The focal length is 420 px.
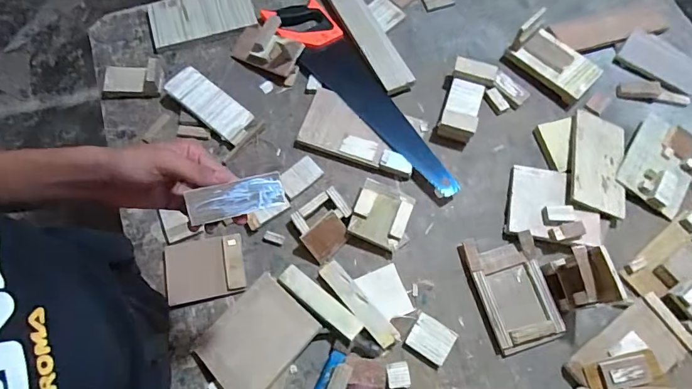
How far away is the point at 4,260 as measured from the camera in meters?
0.309

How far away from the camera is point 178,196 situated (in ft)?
1.445

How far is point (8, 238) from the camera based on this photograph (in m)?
0.320

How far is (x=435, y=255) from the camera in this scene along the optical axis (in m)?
0.715

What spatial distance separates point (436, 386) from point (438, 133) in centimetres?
43.3

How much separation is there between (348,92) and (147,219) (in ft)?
1.447

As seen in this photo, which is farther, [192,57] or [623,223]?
[192,57]

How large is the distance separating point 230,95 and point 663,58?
887mm

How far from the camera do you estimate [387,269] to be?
2.303ft

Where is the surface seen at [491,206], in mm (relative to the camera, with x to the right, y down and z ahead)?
(263, 21, 750)

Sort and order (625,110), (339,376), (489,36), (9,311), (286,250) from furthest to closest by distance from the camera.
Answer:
1. (489,36)
2. (625,110)
3. (286,250)
4. (339,376)
5. (9,311)

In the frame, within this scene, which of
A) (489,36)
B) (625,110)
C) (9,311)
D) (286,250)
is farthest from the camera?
(489,36)

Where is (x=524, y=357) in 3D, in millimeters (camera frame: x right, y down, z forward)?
(284, 261, 664)

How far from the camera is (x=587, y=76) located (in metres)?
0.811

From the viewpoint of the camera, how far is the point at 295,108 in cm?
81.5

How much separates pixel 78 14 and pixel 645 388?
257.9 centimetres

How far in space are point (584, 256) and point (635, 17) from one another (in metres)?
0.586

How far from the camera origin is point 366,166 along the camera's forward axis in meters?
0.765

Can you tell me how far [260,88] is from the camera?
0.837 m

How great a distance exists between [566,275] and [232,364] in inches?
21.00

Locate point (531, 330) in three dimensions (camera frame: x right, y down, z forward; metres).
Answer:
(0.290, 0.214, 0.651)

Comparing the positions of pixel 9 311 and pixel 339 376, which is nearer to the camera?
pixel 9 311
